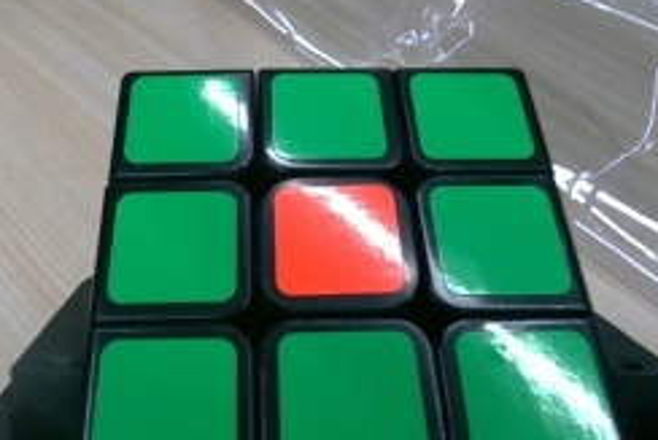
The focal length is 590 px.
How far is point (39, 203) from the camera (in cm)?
16.0
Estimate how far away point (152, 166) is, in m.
0.068
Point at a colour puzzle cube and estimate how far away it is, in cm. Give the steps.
Position in the image: (346, 360)
Endpoints: (95, 299), (586, 299)
Size in pixels = 586 - 95 = 491 px
Physical size ≈ 5.0 cm
Depth = focal length · physical size / size in pixels = 590 · 5.0 / 491 = 6.0 cm
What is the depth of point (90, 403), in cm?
5.8
